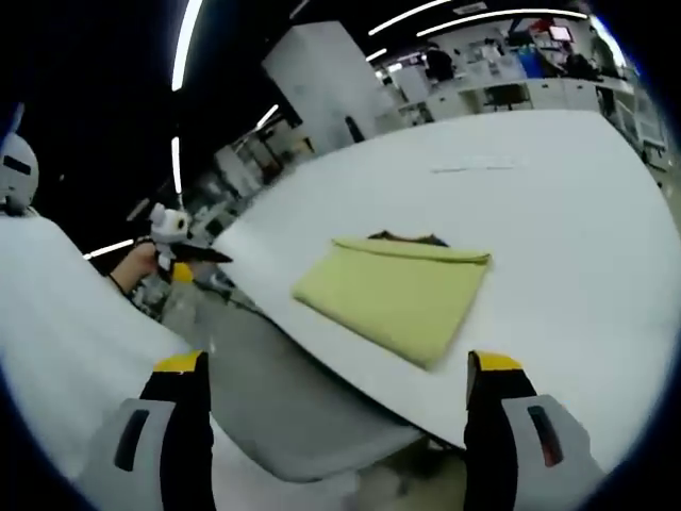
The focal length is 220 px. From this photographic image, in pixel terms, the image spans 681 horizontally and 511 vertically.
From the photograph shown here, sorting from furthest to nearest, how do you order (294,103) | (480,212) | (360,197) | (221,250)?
(294,103) > (221,250) > (360,197) > (480,212)

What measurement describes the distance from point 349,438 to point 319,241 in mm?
511

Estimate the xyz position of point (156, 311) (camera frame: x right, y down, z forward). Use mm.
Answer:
(-4249, 1305, 3969)

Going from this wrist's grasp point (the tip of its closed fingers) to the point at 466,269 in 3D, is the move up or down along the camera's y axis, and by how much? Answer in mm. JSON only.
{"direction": "up", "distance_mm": 35}

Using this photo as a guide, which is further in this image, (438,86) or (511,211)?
(438,86)

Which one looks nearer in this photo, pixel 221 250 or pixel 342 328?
pixel 342 328

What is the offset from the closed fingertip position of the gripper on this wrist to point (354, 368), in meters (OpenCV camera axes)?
(0.014, 0.107, 0.168)

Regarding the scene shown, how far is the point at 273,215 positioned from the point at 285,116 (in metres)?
3.149

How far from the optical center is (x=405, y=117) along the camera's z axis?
2.536 metres

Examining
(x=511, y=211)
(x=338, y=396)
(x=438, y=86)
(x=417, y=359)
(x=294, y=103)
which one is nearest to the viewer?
(x=417, y=359)

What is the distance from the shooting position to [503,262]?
274mm

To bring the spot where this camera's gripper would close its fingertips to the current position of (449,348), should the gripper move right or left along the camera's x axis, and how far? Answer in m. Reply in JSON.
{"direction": "right", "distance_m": 0.130}

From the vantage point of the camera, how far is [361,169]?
94.1cm

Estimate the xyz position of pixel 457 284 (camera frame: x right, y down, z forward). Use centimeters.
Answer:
(17.3, 4.1, 29.2)

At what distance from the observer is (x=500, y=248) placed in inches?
11.55

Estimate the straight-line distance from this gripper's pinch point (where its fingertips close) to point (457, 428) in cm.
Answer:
17.7

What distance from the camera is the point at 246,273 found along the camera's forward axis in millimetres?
784

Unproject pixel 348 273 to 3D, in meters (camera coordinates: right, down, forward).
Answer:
(0.023, 0.034, 0.456)

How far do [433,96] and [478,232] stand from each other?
2311 millimetres

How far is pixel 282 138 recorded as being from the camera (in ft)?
16.122

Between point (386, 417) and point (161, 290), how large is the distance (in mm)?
5928

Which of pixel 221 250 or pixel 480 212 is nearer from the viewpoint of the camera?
pixel 480 212

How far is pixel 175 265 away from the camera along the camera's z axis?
0.363 m

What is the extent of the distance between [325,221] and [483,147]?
22.78 inches

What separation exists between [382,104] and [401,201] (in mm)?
2507

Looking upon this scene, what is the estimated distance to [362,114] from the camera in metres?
2.582

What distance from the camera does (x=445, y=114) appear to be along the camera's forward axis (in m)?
1.849
